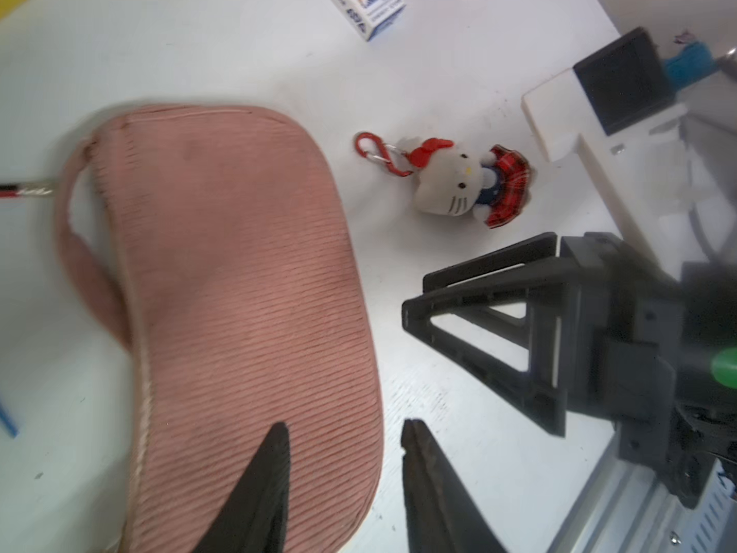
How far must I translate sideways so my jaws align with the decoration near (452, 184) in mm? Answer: 79 to the right
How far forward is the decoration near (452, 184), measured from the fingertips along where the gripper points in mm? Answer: 191
